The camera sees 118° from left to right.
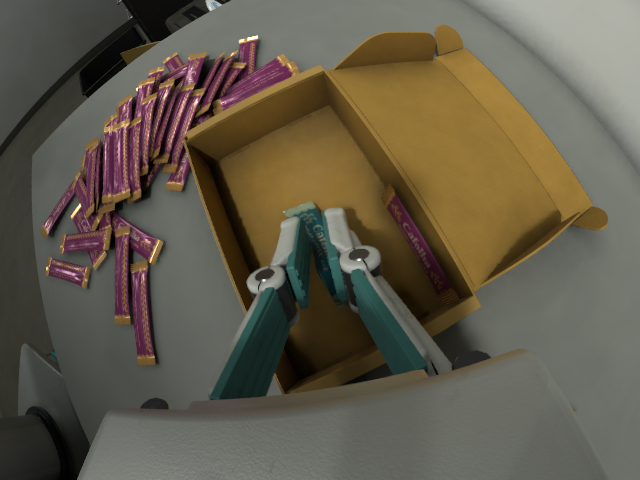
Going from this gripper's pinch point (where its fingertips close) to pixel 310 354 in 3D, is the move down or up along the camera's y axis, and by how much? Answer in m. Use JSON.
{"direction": "down", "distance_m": 0.077}

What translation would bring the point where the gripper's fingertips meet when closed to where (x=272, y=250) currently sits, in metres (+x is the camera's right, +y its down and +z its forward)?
(-0.033, 0.006, 0.055)

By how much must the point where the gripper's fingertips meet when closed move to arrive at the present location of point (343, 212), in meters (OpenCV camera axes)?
(0.015, -0.017, 0.001)

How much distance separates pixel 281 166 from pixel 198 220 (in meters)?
0.083

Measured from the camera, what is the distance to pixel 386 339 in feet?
0.302

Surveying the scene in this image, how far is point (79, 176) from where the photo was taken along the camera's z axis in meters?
0.273

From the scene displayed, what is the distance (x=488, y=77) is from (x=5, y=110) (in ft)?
9.927

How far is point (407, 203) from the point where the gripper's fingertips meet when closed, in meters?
0.070

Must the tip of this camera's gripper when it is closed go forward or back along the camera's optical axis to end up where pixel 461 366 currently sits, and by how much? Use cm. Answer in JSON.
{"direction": "back", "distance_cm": 12.0}

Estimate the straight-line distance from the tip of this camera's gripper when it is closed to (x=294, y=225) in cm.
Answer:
1.6

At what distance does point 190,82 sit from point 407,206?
0.819 ft

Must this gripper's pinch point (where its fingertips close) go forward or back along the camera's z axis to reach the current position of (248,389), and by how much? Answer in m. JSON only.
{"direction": "back", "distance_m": 0.083}

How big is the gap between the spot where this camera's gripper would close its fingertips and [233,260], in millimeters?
63

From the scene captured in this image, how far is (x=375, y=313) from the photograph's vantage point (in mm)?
96

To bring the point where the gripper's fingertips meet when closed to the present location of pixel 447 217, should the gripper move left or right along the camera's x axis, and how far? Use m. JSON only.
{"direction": "right", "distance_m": 0.078}

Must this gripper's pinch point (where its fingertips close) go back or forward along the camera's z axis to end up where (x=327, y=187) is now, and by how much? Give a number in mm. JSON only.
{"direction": "forward", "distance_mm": 63}

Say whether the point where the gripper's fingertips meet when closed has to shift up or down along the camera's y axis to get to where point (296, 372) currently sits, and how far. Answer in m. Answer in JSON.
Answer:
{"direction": "down", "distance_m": 0.090}

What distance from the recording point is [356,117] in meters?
0.206

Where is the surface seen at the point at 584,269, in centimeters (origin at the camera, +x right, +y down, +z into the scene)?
(21.9, 2.4, 18.9)

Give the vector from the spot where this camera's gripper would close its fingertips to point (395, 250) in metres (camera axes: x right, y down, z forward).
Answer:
(0.055, 0.006, 0.043)
